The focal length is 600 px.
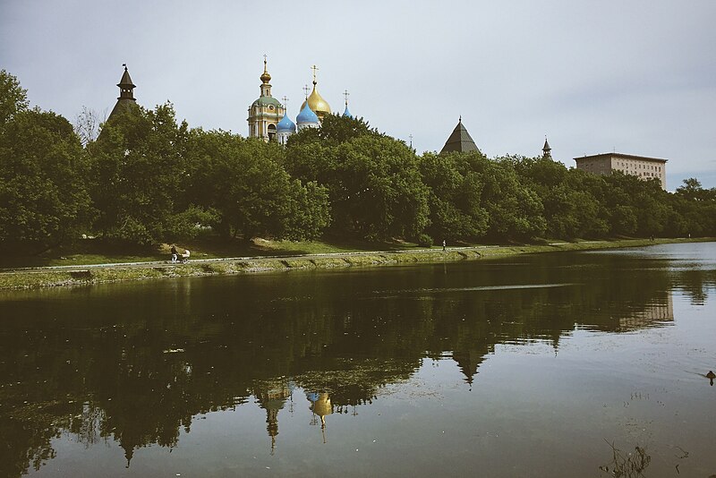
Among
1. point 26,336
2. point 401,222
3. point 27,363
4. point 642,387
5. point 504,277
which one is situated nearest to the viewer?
point 642,387

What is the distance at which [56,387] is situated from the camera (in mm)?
14445

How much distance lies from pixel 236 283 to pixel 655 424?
113 feet

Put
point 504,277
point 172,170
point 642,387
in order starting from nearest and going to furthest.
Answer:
point 642,387 → point 504,277 → point 172,170

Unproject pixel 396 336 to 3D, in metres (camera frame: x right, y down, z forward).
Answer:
(1.30, 3.32, 20.45)

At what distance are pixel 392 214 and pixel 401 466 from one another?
68.2 m

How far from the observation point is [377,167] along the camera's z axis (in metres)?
76.5

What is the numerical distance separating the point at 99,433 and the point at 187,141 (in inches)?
2173

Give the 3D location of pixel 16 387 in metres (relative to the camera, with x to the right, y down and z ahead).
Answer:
(-8.28, 3.59, 14.50)

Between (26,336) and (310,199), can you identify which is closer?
(26,336)

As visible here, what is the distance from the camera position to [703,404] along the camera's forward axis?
11.9 m

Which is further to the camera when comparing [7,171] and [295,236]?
[295,236]

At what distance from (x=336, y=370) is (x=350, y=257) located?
158ft

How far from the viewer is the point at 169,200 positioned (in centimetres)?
6012

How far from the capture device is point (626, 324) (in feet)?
71.7

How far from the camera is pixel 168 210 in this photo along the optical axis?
60.0 m

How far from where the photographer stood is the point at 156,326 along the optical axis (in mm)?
23219

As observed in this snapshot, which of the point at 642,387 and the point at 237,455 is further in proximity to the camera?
the point at 642,387

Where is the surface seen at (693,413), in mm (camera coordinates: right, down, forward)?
(6326, 3302, 11281)

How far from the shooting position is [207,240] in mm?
69000

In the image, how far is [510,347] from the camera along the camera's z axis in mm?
18188

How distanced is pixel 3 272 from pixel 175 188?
2125cm

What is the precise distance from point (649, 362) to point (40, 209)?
4598 centimetres
